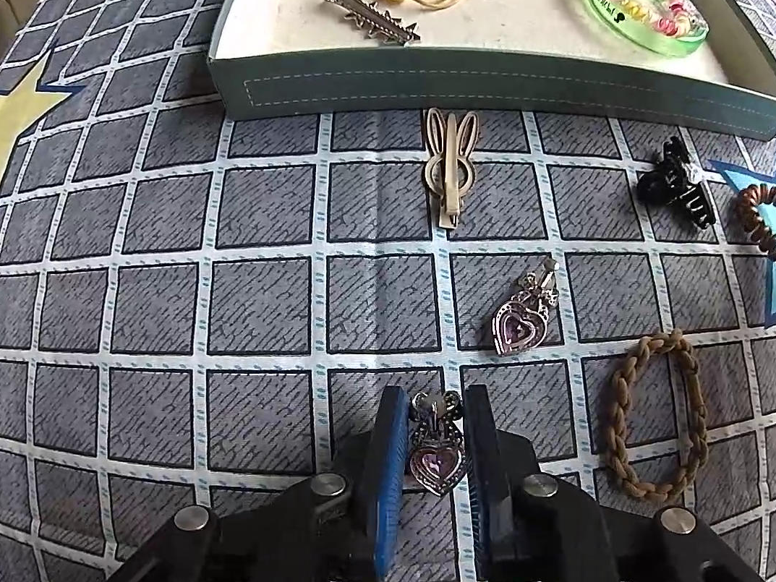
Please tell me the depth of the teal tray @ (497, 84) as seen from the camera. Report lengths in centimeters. 16.5
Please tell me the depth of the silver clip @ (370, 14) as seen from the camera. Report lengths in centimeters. 18.3
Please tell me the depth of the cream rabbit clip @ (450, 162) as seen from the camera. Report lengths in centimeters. 16.7
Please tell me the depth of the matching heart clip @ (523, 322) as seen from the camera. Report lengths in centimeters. 14.8
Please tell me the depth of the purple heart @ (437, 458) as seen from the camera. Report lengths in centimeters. 12.8
